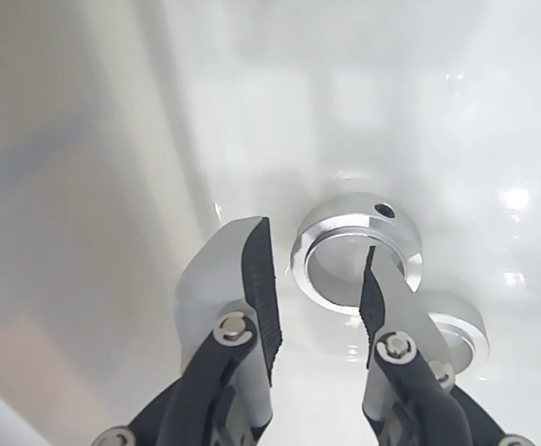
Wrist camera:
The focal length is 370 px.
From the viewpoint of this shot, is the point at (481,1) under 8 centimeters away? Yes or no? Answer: No
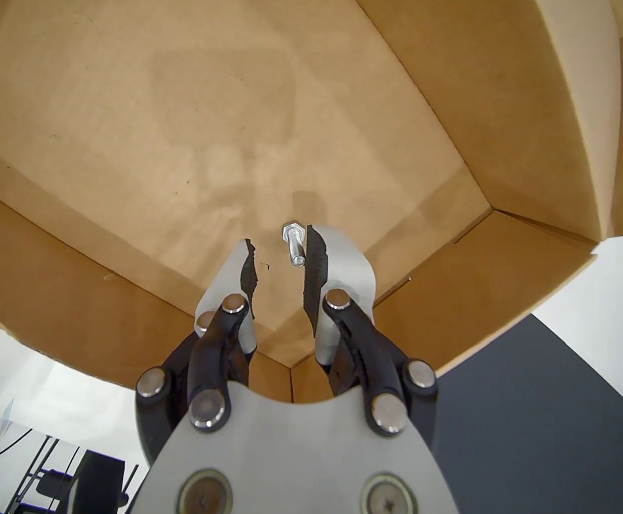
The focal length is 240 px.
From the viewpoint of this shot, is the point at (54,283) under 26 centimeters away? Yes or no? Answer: Yes
